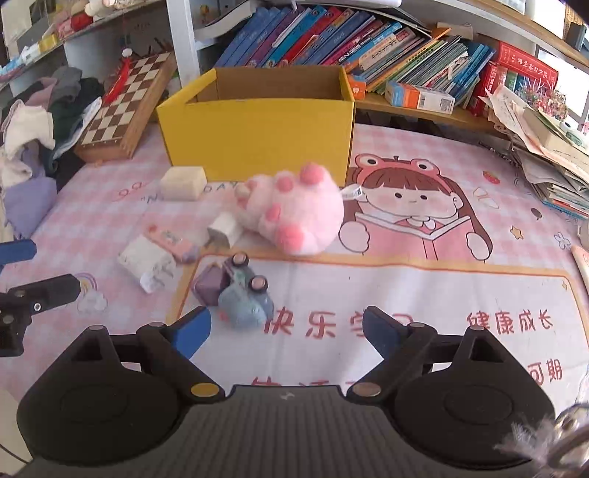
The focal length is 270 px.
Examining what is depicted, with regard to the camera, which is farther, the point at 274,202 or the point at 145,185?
the point at 145,185

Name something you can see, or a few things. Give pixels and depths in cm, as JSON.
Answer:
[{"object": "grey-blue toy car", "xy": [245, 294], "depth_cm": 20.1}]

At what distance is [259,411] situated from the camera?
47 millimetres

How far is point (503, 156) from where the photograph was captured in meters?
0.425

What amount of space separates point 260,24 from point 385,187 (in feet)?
1.413

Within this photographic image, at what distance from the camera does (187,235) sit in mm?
298

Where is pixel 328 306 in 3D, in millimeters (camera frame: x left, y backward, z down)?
(-39, -235, 54)

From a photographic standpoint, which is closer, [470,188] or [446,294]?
[446,294]

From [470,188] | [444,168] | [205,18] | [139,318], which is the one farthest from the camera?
[205,18]

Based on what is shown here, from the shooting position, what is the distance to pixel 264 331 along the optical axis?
22.2 cm

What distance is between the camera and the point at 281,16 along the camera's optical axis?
16.21 inches

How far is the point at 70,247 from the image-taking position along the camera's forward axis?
294mm

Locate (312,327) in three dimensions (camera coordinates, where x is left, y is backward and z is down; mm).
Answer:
(-23, -222, 69)

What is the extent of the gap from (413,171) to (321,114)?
18.8 centimetres

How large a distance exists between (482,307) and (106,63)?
1066 mm

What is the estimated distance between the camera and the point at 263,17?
418 mm

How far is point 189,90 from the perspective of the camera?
0.345m

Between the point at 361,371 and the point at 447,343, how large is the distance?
138 mm
